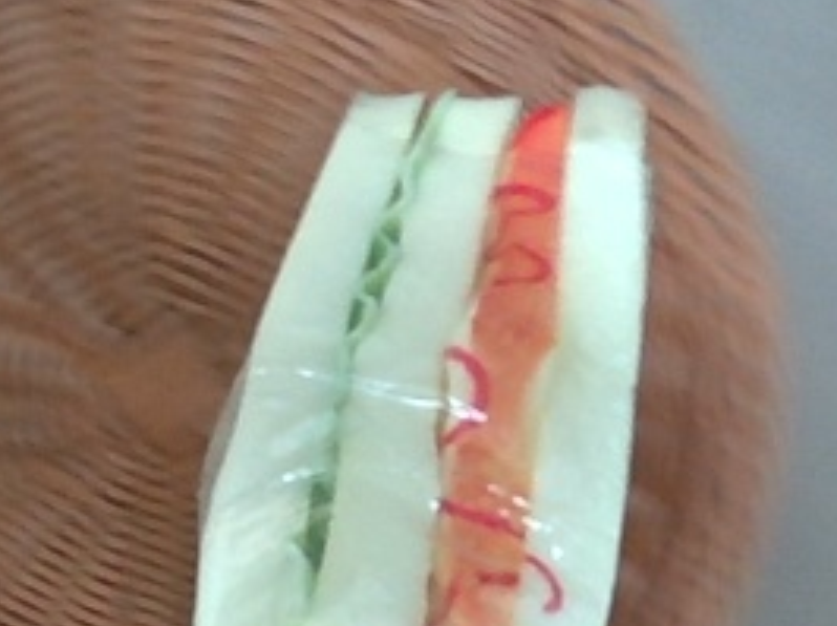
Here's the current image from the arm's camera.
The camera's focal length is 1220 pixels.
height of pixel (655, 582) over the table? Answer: It's 5.2 cm up.
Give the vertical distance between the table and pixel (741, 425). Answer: It's 6.1 cm up.
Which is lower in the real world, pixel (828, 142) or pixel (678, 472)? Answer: It's pixel (828, 142).
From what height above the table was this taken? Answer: The camera is at 32.5 cm.
